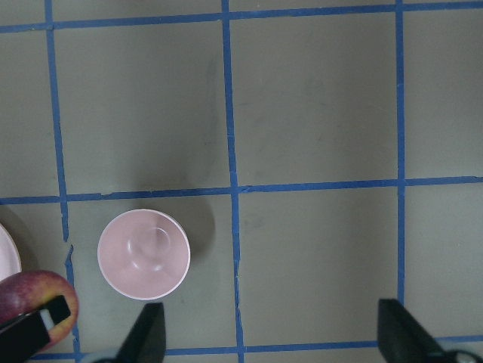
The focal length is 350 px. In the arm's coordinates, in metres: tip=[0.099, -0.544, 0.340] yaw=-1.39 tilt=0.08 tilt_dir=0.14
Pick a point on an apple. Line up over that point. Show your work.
Apple: at (26, 290)
Where the gripper would land: (253, 216)
Error right in the image ≈ -0.208 m
Error up in the image ≈ -0.039 m
Image right, in the arm's axes = (cos(yaw), sin(yaw)) = (cos(-1.39), sin(-1.39)) = (0.180, -0.984)
Image up, in the arm's axes = (-sin(yaw), cos(yaw)) = (0.984, 0.180)
Move = error right * image right + error up * image up = -0.208 * (0.180, -0.984) + (-0.039) * (0.984, 0.180) = (-0.076, 0.198) m
New position = tip + move = (0.099, -0.544) + (-0.076, 0.198) = (0.023, -0.346) m
Length of the move = sqrt((-0.076)^2 + 0.198^2) = 0.212 m
Lined up already (within 0.02 m)? 0.212 >= 0.02, so no
